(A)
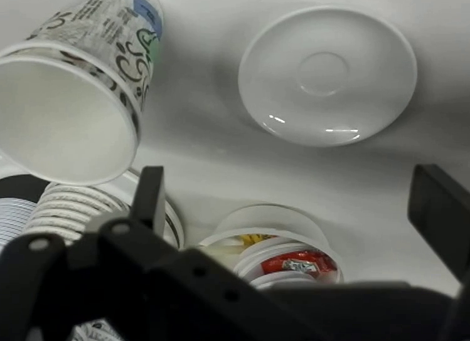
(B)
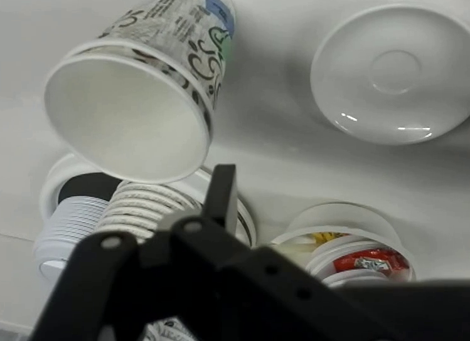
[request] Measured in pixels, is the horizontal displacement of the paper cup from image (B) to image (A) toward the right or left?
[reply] Left.
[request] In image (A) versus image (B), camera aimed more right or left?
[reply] Right.
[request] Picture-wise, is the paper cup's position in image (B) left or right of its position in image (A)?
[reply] Right.
